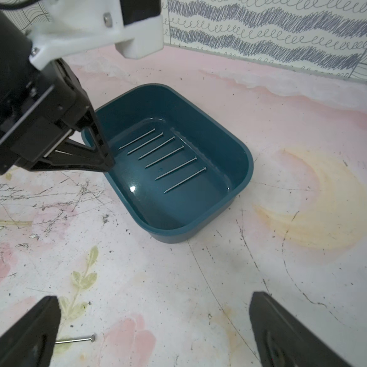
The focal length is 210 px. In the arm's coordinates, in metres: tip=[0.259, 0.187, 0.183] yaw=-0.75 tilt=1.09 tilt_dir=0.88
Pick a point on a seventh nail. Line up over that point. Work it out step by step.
Seventh nail: pixel (75, 340)
Where the gripper would land: (172, 330)
Gap right in the image ≈ -0.111 m
Gap up in the image ≈ -0.009 m
Image right, in the arm's axes = (cos(yaw), sin(yaw)) = (cos(-0.75), sin(-0.75)) = (0.732, -0.682)
Image up, in the arm's axes = (-sin(yaw), cos(yaw)) = (0.682, 0.732)
Move = gap right × image right + gap up × image up = -0.111 × (0.732, -0.682) + (-0.009) × (0.682, 0.732) = (-0.087, 0.069) m
New position = tip + move = (0.259, 0.187) + (-0.087, 0.069) = (0.172, 0.256) m
Length of the move = √((-0.087)² + 0.069²) = 0.111 m
Lined up before the move (within 0.02 m)? 0.111 ≥ 0.02, so no
